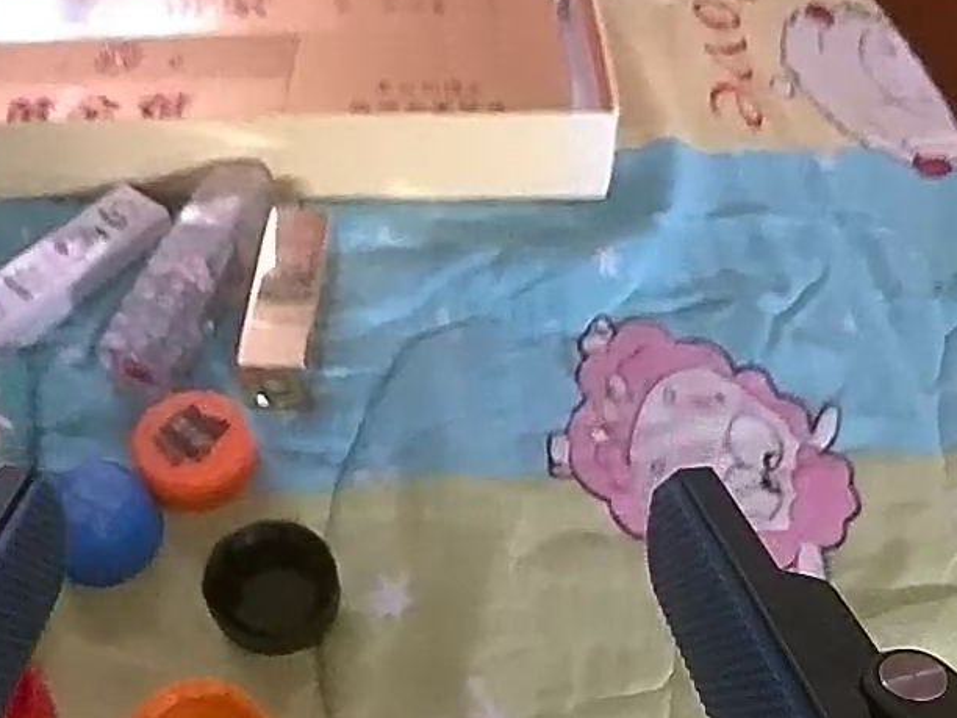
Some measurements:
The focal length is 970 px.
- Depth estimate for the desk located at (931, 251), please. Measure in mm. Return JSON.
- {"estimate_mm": 277}
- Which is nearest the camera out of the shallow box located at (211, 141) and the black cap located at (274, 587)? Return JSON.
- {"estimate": "black cap"}
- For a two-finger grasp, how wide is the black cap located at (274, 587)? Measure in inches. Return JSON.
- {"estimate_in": 1.2}
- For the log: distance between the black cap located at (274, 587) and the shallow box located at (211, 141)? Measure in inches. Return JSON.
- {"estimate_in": 5.7}
